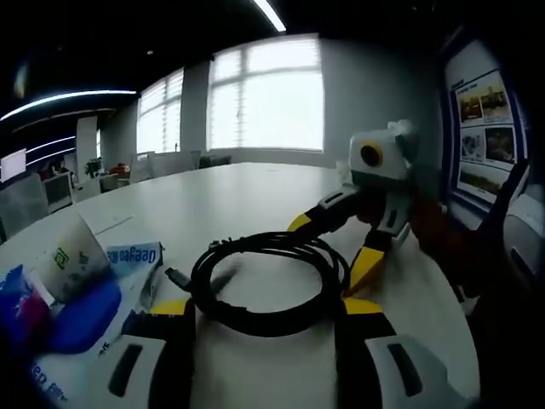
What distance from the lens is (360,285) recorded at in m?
0.124

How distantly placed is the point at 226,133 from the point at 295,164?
114.3 centimetres

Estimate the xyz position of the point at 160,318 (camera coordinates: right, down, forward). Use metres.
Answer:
(-0.055, 0.052, 0.069)

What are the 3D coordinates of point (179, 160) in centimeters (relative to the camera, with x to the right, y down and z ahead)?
(-90.1, -56.4, 159.4)

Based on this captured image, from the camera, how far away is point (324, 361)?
0.087 metres

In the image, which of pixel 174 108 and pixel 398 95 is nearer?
pixel 398 95

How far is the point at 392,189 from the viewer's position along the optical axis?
0.532ft

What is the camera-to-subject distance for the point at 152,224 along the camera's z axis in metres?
0.290

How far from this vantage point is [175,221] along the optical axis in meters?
0.304

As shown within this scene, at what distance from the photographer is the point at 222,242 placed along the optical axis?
18.1 cm

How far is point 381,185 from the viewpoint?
0.172m

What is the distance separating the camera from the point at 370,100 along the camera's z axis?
1.468 metres

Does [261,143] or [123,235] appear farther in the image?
[261,143]

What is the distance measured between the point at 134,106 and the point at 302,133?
14.711 feet

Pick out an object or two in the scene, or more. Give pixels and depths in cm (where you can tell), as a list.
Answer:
- coiled black cable (264,281)
- white counter (238,204): 40.3 cm

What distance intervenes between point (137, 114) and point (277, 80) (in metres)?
3.705

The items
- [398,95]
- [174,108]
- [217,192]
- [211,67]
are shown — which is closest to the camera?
[217,192]

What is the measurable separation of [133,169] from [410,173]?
2743mm
